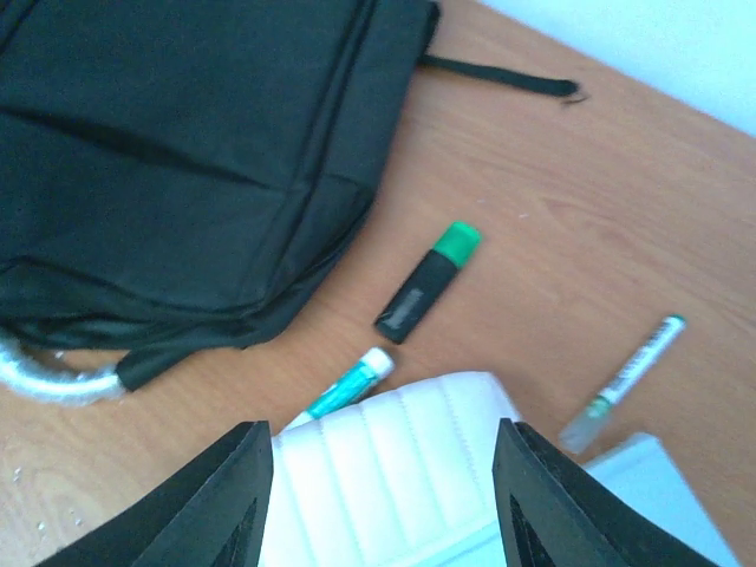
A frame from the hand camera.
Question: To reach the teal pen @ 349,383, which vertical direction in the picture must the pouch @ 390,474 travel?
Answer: up

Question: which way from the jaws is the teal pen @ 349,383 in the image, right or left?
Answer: left

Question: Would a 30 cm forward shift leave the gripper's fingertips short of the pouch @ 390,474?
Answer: no

